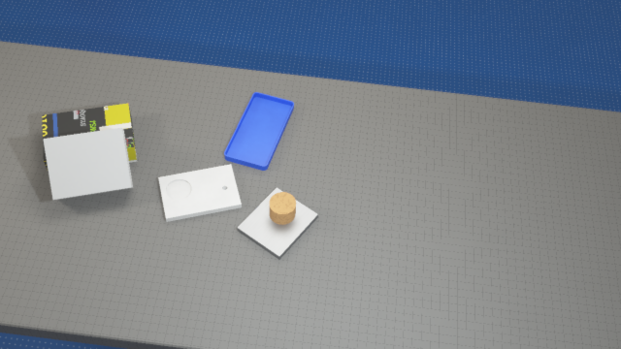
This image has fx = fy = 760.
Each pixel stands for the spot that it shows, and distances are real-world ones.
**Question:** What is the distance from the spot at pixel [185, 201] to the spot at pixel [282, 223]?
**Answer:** roughly 0.15 m

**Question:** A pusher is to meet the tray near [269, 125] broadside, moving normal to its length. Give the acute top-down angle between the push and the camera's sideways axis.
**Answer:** roughly 14°

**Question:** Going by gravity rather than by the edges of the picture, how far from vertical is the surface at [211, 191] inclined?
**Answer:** roughly 90°

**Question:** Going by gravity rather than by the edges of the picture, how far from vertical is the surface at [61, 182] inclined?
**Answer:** roughly 54°

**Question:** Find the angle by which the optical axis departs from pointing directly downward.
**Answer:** roughly 37°

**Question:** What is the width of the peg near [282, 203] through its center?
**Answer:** roughly 0.04 m

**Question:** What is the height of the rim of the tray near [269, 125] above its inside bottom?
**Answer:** roughly 0.01 m

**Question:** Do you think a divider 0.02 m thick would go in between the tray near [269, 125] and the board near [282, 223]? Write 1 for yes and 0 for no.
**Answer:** 1

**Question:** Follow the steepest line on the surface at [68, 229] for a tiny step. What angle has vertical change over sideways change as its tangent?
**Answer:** roughly 0°

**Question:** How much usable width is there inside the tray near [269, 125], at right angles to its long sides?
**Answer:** roughly 0.07 m

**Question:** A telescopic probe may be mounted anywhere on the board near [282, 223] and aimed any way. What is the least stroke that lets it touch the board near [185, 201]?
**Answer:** roughly 0.02 m

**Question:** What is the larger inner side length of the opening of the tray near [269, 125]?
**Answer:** roughly 0.14 m

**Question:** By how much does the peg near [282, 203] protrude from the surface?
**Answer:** roughly 0.03 m

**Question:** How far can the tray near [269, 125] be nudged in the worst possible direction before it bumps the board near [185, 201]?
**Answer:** roughly 0.01 m

